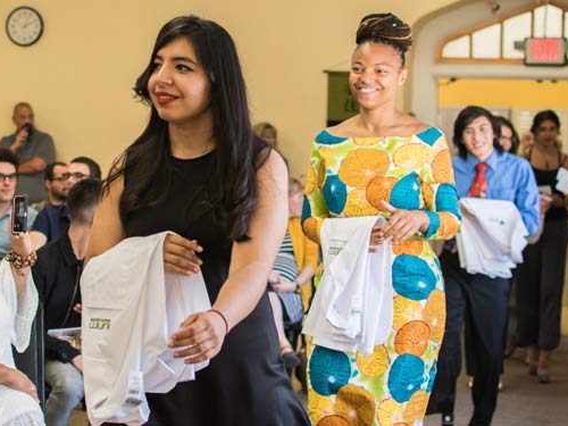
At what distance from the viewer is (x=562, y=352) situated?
9.49 meters

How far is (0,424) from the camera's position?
10.0ft

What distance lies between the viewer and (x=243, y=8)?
1000cm

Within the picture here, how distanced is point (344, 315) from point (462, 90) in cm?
1049

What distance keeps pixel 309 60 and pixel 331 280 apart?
634 cm

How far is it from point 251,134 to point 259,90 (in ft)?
25.1

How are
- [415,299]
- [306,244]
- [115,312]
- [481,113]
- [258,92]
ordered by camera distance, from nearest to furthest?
1. [115,312]
2. [415,299]
3. [481,113]
4. [306,244]
5. [258,92]

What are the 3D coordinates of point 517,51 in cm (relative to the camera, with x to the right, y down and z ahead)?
(191, -132, 996)

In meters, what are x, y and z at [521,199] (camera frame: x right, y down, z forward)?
(1.11, -0.06, 5.66)

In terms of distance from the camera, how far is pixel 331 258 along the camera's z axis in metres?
3.78

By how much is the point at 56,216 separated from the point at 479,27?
16.5ft

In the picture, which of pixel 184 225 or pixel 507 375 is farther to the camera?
pixel 507 375

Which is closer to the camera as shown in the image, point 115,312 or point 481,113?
point 115,312

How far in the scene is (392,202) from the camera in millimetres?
3869

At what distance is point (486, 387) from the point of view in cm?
537

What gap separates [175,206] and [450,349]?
3.18m

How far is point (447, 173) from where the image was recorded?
3.90 m

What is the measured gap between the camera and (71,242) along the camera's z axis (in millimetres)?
4830

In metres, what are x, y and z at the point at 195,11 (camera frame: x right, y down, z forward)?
(-0.72, -1.65, 10.04)

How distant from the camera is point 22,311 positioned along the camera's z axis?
368 cm

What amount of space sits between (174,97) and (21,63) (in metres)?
8.28

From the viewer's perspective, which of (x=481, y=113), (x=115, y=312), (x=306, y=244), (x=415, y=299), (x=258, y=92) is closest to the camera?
(x=115, y=312)

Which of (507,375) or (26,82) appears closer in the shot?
(507,375)
